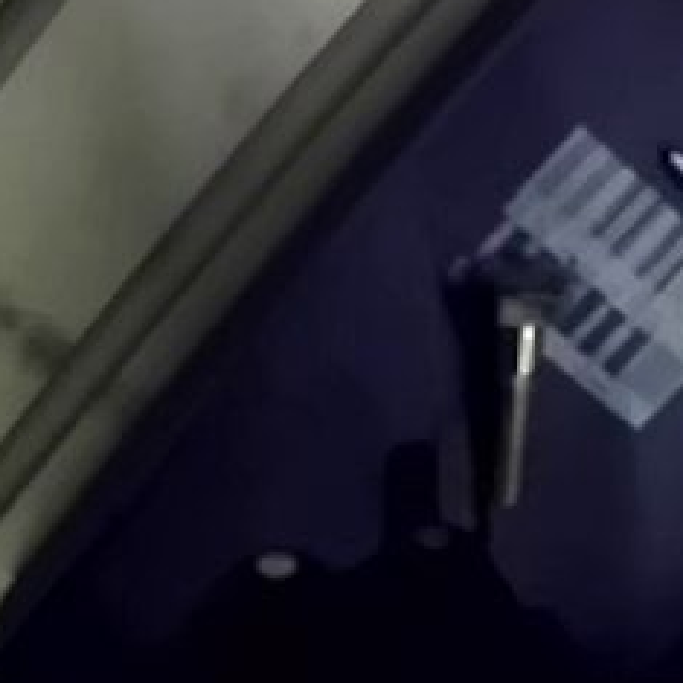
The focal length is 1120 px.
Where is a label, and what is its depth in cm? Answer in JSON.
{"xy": [661, 297], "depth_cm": 20.1}
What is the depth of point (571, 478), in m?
0.216
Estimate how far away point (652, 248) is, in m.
0.197
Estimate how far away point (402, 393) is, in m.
0.208
